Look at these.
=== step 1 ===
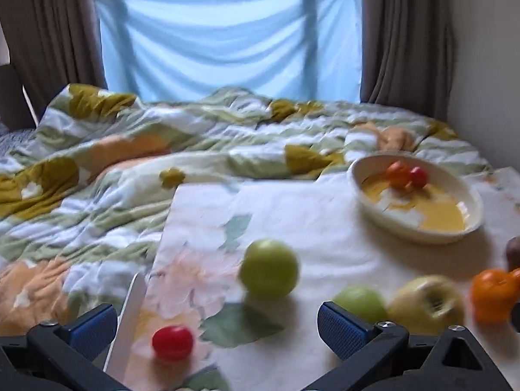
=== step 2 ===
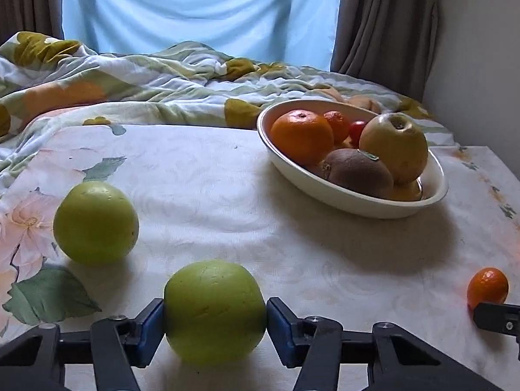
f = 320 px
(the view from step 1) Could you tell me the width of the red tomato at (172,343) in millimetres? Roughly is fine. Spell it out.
Thirty-two millimetres.
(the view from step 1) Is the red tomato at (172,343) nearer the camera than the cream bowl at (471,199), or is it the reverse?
The red tomato.
